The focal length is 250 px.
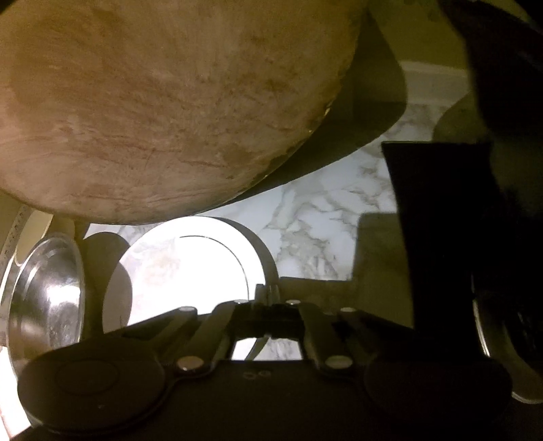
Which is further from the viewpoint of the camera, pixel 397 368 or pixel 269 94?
pixel 269 94

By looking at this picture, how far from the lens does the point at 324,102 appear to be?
145 mm

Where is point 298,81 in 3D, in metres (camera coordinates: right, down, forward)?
(0.019, -0.087, 0.130)

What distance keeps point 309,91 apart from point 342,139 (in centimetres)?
12.8

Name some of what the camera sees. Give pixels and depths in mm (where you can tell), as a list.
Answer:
- steel bowl (51, 298)
- white plate (190, 271): 182 mm

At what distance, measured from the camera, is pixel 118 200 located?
21.1cm

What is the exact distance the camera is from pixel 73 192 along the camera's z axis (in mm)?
191

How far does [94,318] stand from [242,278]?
157 millimetres

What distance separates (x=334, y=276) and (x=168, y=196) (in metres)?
0.154

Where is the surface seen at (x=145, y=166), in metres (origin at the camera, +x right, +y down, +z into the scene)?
(-0.096, -0.050, 0.179)

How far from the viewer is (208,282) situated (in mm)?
174

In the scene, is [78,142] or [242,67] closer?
[242,67]

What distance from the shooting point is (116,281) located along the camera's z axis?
0.617 feet

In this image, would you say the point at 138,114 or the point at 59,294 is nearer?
the point at 138,114

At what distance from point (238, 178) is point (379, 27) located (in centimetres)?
23.0

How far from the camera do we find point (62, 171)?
0.165 meters

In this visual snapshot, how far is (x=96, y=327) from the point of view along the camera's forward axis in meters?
0.184

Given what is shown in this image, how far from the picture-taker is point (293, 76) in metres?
0.127
